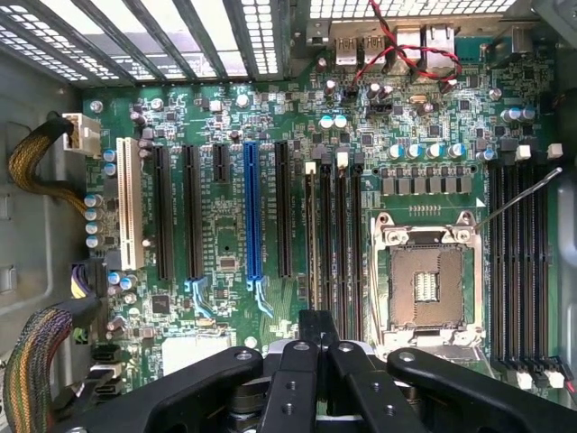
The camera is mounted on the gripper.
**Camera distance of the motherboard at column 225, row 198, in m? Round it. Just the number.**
0.24

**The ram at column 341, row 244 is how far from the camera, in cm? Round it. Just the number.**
24

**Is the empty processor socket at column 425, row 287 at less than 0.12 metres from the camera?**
no

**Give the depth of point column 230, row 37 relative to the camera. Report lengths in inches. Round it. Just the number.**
7

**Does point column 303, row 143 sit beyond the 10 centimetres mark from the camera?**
yes

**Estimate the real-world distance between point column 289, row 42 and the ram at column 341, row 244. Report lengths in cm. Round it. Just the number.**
13

